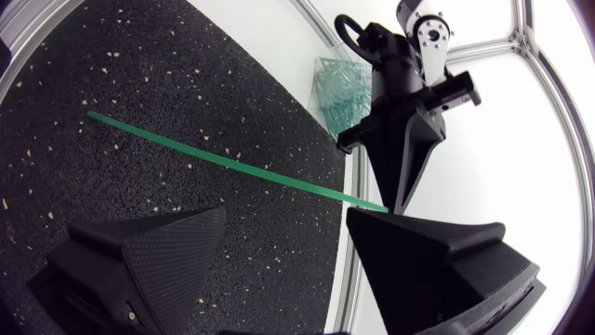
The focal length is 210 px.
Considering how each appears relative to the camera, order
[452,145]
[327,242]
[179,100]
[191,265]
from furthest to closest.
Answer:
[452,145] → [327,242] → [179,100] → [191,265]

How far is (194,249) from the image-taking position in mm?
72

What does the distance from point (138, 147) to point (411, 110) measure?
0.773 ft

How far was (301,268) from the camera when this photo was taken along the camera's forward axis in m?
0.318

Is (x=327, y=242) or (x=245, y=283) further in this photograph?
(x=327, y=242)

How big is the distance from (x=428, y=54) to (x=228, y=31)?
285 mm

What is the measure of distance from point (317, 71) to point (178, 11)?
1.188 feet

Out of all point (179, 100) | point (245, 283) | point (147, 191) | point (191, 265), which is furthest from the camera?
point (245, 283)

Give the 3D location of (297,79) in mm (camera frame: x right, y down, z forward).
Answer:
(20, -165, 431)

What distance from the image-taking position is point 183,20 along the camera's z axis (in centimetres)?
21.4

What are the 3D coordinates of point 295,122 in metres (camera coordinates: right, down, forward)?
(0.011, -0.061, 0.374)

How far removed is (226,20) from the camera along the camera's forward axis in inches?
11.27

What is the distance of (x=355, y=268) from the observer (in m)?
0.451

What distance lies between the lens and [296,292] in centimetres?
29.6

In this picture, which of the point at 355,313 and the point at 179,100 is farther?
the point at 355,313

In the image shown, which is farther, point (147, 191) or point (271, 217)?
point (271, 217)

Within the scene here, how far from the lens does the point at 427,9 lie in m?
0.127

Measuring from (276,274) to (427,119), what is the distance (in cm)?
27.2

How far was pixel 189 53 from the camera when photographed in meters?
0.220

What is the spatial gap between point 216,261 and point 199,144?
0.134m

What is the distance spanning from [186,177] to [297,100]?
282mm

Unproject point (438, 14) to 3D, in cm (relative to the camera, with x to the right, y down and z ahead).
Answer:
(13.9, -13.3, 12.5)

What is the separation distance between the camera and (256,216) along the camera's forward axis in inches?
10.52
